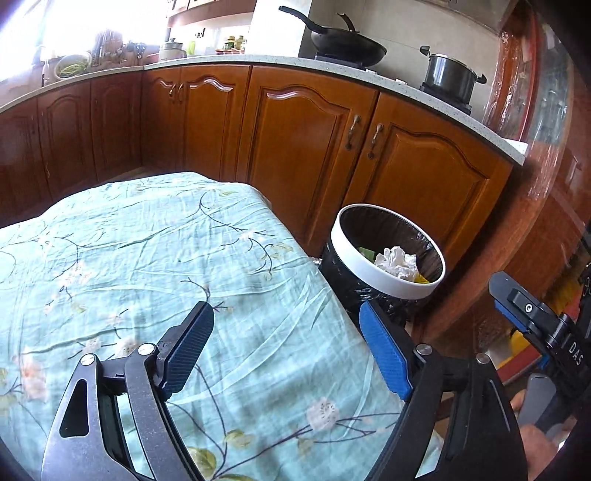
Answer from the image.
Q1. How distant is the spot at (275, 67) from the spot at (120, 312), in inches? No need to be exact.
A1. 31in

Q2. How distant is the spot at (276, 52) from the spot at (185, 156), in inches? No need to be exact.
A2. 28in

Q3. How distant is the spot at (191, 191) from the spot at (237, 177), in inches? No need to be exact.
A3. 23in

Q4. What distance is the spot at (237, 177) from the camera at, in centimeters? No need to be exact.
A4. 92cm

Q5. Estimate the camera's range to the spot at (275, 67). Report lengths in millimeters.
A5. 597mm

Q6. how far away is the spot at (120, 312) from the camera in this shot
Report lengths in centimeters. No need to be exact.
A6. 18cm

